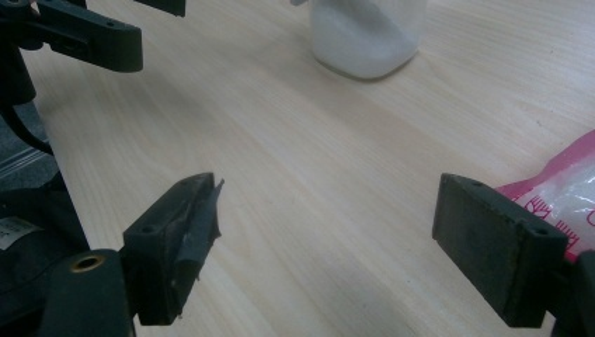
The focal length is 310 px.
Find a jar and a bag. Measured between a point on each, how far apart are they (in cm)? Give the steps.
Jar: at (364, 35), depth: about 20.1 cm
Bag: at (562, 190), depth: about 12.1 cm
Offset across the image: about 11.5 cm
Depth offset = 20.1 - 12.1 = 8.0 cm
Straight-line distance = sqrt(offset across the image^2 + depth offset^2) = sqrt(11.5^2 + 8.0^2) = 14.0 cm
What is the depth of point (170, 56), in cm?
27.4
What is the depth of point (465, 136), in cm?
18.5
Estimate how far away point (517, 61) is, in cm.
22.6
